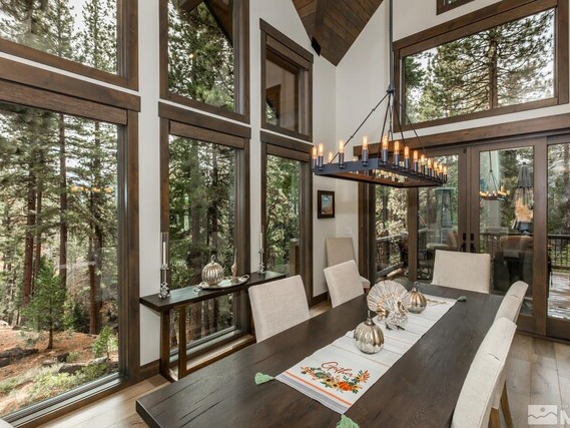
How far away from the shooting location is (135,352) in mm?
2615

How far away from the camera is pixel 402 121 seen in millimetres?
4412

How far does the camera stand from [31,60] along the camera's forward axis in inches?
82.7

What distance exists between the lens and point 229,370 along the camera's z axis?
1.41m

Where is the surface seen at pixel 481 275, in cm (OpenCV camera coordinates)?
(204, 63, 304)

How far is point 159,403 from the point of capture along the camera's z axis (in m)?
1.17

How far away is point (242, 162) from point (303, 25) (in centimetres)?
259

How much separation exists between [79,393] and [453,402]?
8.67ft

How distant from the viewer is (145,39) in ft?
8.92

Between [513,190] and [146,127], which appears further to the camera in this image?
[513,190]

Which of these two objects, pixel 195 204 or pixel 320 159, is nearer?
pixel 320 159

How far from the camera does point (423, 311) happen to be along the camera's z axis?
2.25 metres

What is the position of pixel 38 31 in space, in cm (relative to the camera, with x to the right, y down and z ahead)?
(-181, -134, 221)

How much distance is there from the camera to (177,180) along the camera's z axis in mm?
3015

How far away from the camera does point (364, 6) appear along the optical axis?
14.7 feet

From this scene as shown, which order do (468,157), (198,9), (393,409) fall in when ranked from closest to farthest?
(393,409) < (198,9) < (468,157)

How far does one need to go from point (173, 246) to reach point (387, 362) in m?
2.26

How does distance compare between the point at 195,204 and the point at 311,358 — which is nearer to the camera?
the point at 311,358

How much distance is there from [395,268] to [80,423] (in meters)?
4.21

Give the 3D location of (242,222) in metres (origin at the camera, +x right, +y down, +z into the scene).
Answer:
(-0.51, 0.10, 3.60)

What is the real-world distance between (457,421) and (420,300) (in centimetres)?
134

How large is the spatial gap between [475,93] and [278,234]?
10.6 ft

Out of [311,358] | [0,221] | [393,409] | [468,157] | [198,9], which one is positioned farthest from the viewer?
[468,157]
